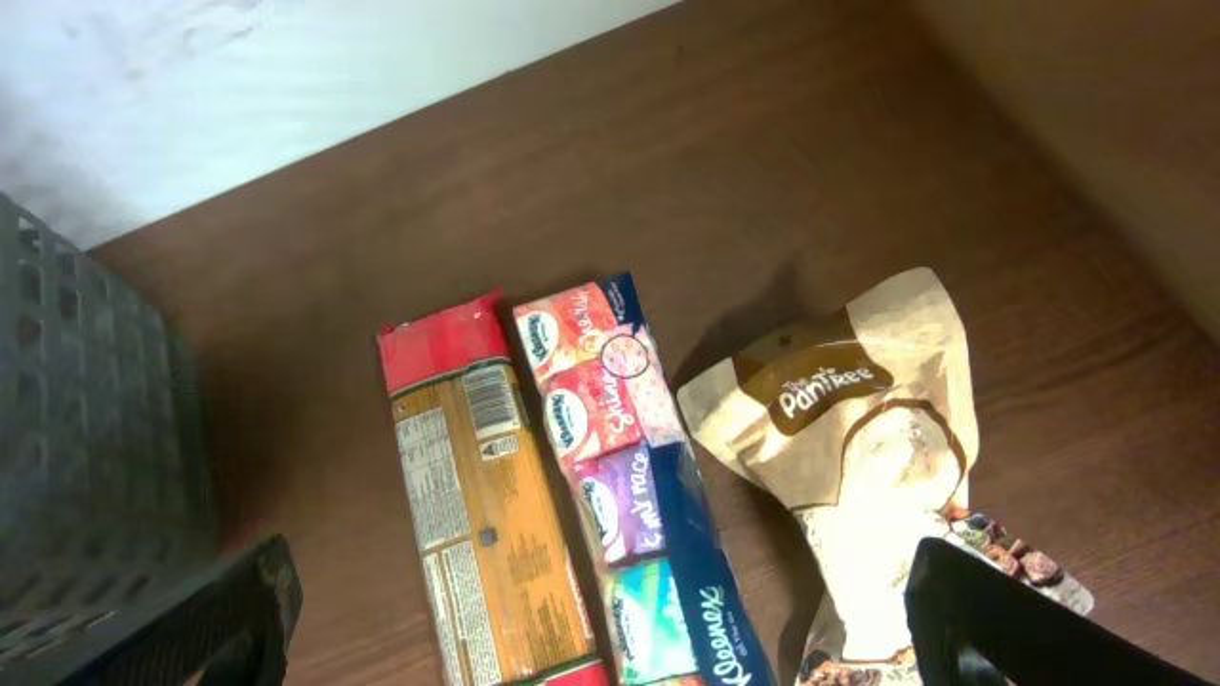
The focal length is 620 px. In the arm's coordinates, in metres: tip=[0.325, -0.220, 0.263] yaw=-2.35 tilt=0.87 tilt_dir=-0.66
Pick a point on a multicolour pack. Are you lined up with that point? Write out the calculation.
Multicolour pack: pixel (683, 637)
Going straight down, the gripper lands at: (674, 608)
Offset right in the picture: about 0.003 m
Offset up in the picture: about -0.012 m
Picture right, in the arm's axes = (cos(yaw), sin(yaw)) = (cos(-2.35), sin(-2.35)) = (-0.703, -0.711)
Picture up, in the arm's axes = (-sin(yaw), cos(yaw)) = (0.711, -0.703)
Move = offset right * picture right + offset up * picture up = 0.003 * (-0.703, -0.711) + (-0.012) * (0.711, -0.703) = (-0.011, 0.006) m
Goal = tip + move = (0.325, -0.220) + (-0.011, 0.006) = (0.314, -0.214) m
Distance to move = sqrt((-0.011)^2 + 0.006^2) = 0.013 m
Lined up (within 0.02 m)? 0.013 < 0.02, so yes
